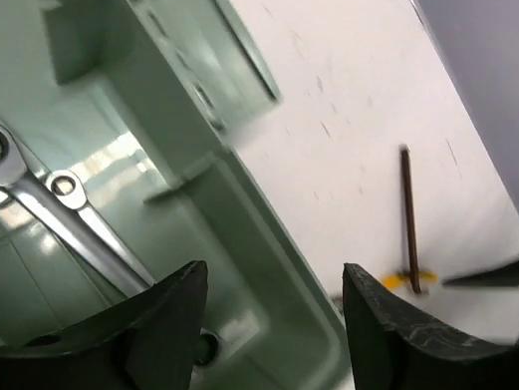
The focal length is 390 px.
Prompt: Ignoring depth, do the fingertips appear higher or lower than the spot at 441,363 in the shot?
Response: Higher

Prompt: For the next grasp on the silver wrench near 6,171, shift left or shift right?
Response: left

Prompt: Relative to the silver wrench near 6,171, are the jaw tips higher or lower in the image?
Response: Lower

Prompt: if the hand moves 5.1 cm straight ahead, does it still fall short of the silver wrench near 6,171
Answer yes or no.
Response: Yes

